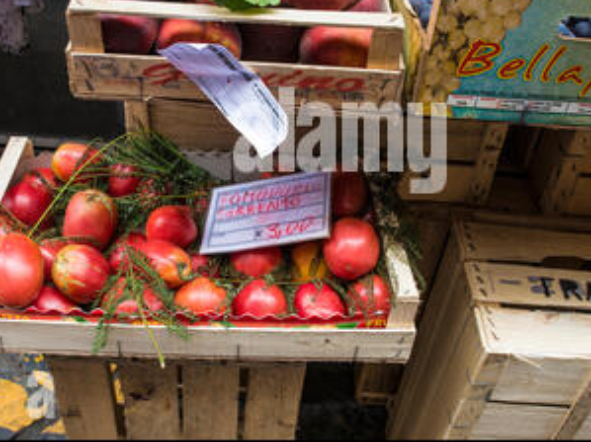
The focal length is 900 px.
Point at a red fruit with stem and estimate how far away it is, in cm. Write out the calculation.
Pixel: (12, 271)
Edge pixels: (12, 233), (12, 306)
Apparent span = 306 − 233 = 73 px
True span ≈ 7.0 cm
Distance = focal length × true span ÷ apparent span = 900 × 7.0 ÷ 73 = 86.3 cm
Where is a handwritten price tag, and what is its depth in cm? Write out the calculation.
Pixel: (267, 214)
Edge pixels: (204, 229), (329, 198)
Apparent span = √((329 − 204)² + (229 − 198)²) = 129 px
True span ≈ 13.8 cm
Distance = focal length × true span ÷ apparent span = 900 × 13.8 ÷ 129 = 96.3 cm
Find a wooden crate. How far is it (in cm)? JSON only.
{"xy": [168, 344], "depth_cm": 90.6}
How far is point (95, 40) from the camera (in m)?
0.78
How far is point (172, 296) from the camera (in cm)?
91.4
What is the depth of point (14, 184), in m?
1.01
